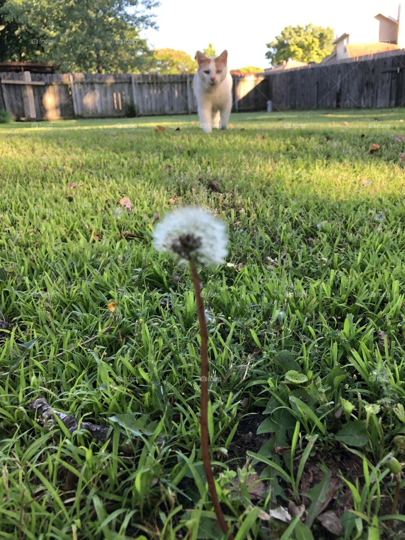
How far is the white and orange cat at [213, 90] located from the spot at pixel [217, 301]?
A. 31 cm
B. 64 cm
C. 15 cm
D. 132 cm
D. 132 cm
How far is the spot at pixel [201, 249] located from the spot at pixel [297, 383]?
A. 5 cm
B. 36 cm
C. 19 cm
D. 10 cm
B. 36 cm
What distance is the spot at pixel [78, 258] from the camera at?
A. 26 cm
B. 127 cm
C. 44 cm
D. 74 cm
B. 127 cm
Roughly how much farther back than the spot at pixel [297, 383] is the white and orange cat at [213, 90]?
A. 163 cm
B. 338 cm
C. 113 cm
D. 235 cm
C. 113 cm
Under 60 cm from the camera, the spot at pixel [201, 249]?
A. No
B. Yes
A. No
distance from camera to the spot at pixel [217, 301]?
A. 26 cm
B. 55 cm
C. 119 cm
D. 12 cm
C. 119 cm
